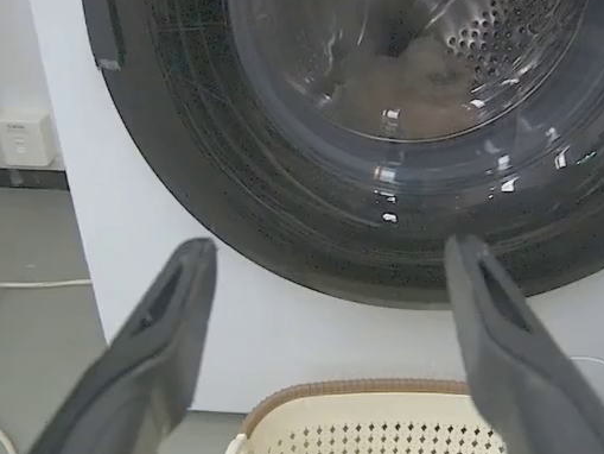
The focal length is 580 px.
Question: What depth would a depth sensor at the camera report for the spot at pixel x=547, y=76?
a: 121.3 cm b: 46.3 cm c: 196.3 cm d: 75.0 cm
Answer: b

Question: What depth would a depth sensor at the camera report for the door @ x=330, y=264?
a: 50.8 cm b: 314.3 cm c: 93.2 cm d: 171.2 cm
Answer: a

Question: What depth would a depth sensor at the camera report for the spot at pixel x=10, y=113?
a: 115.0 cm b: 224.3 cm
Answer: a

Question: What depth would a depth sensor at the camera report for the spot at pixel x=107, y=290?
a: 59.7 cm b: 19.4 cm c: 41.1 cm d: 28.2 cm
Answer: a

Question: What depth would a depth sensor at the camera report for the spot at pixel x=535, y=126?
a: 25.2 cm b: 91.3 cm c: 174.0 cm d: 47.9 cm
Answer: d

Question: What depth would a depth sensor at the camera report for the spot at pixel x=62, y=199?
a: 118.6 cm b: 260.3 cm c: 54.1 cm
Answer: a

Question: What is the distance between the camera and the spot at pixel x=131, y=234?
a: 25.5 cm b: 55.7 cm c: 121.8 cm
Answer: b

